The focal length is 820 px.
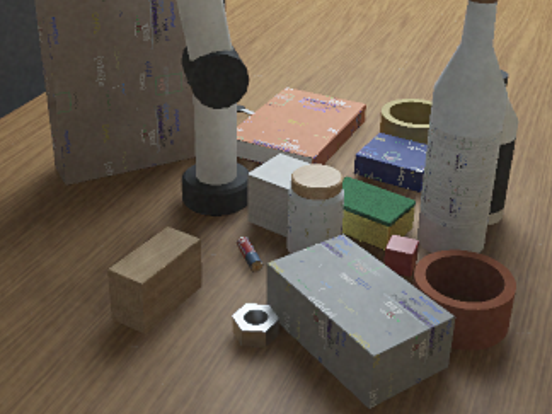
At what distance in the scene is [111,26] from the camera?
0.964 metres

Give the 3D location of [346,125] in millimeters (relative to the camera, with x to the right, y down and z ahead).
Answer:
(99, -115, 1141)

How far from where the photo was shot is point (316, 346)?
764mm

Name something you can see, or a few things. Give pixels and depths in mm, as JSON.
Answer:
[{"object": "bottle", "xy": [464, 133], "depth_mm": 834}, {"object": "block", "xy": [155, 280], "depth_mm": 784}, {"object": "box", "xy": [392, 162], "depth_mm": 1041}, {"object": "book", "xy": [299, 126], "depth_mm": 1130}]

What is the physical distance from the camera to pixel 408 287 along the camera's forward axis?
0.769 m

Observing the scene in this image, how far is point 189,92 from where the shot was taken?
3.465 ft

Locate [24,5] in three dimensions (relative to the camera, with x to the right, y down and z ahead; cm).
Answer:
(-39.2, -31.3, 125.9)

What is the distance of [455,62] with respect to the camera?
823mm

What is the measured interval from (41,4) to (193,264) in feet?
1.173

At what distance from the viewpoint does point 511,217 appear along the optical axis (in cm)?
99.0

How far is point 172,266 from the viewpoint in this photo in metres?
0.802

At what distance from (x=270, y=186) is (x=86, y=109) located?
0.842ft

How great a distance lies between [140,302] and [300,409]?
18.1cm

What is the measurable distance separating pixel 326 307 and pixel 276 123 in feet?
1.474

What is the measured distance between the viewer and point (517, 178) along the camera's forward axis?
107.3cm
